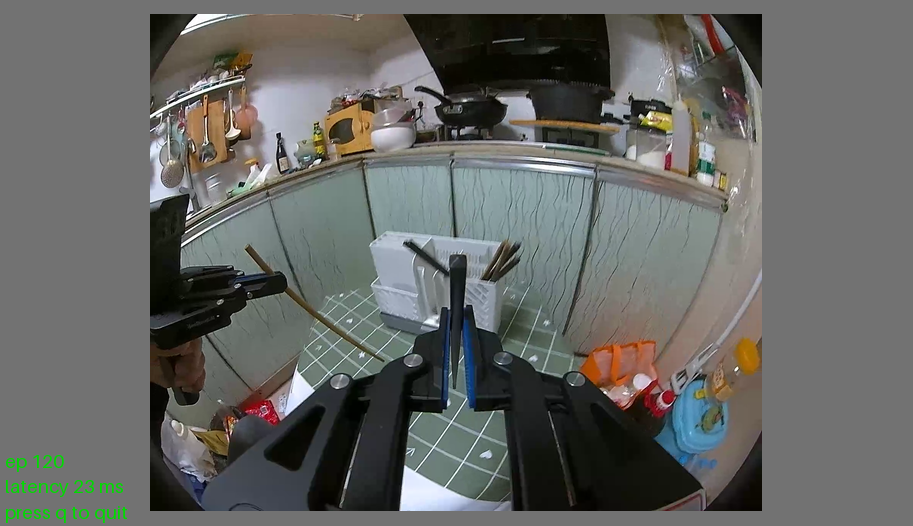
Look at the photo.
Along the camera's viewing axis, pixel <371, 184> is 95cm out.
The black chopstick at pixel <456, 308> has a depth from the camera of 11cm.
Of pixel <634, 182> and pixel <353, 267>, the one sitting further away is pixel <353, 267>.
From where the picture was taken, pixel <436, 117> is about 117cm away.
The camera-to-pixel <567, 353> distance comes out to 38cm.
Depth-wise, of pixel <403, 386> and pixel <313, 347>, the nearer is pixel <403, 386>.
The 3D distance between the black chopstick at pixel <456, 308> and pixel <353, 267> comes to 102cm.
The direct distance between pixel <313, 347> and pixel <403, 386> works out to 48cm.
